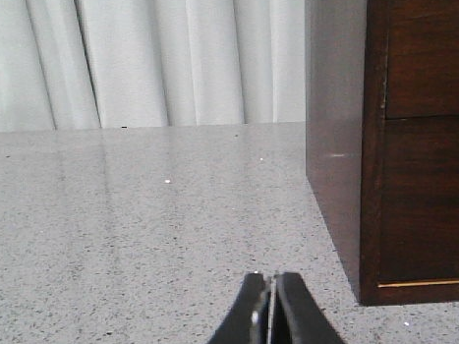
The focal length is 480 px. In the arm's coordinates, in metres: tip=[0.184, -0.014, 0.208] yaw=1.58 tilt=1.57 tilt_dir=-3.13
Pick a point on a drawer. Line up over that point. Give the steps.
Drawer: at (449, 67)
Where the gripper would land: below the picture
Gap right in the picture ~ 0.097 m
Gap up in the picture ~ 0.159 m
Picture right, in the arm's axes = (cos(yaw), sin(yaw)) = (cos(1.58), sin(1.58)) = (-0.009, 1.000)
Picture up, in the arm's axes = (-sin(yaw), cos(yaw)) = (-1.000, -0.009)
Move = gap right * picture right + gap up * picture up = 0.097 * (-0.009, 1.000) + 0.159 * (-1.000, -0.009) = (-0.160, 0.096) m
Target = tip + move = (0.184, -0.014) + (-0.160, 0.096) = (0.024, 0.082) m
Distance to move = sqrt((-0.160)**2 + 0.096**2) = 0.187 m
Lined up to begin with (within 0.02 m)? 0.187 >= 0.02, so no
